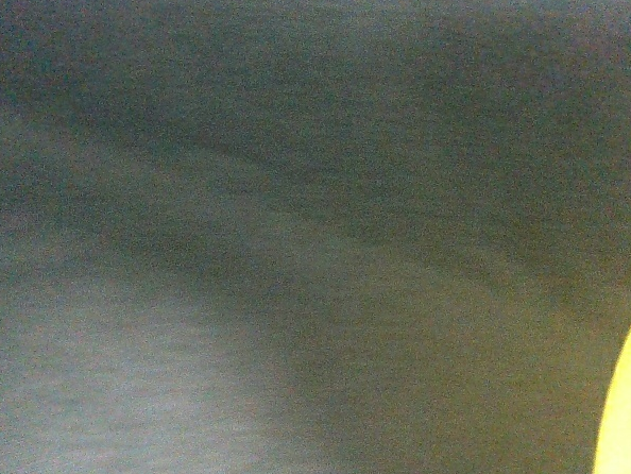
How far from the camera would you say the surface at (450, 173) is? Tell me briefly. -> I'd estimate 13.4 cm.
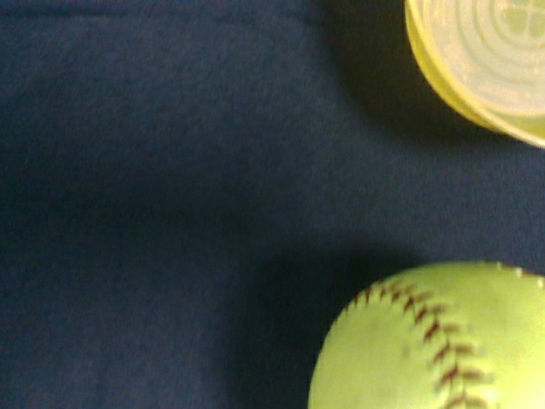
How far from the camera would you say the surface at (77, 377) is? Tell me briefly. -> I'd estimate 20.8 cm.
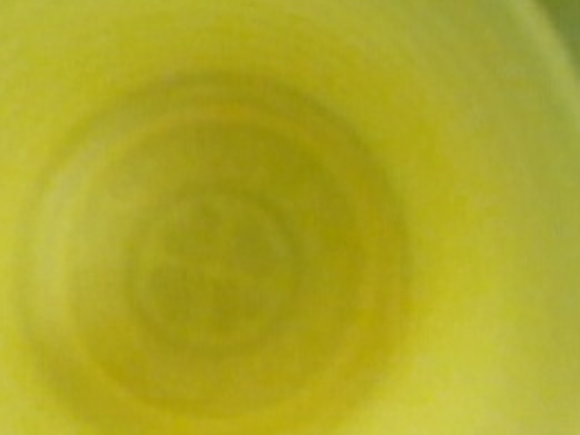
How far from the camera would you say the surface at (114, 112) is? Tell me briefly. -> I'd estimate 18.8 cm.
